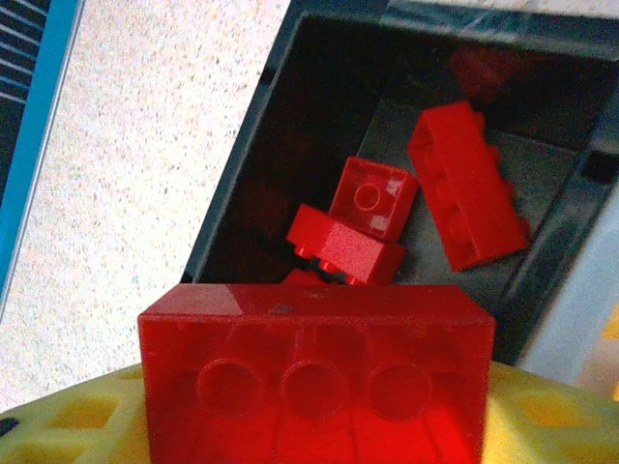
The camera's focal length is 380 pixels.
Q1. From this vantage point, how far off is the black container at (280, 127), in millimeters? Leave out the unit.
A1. 155

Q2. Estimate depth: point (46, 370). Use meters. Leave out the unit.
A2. 0.369

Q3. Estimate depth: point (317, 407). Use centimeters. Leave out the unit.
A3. 6.3

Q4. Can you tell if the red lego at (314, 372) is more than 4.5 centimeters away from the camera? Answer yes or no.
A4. yes

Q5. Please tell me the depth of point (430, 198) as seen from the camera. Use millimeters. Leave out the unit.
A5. 166

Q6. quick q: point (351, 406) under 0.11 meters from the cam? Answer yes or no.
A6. yes

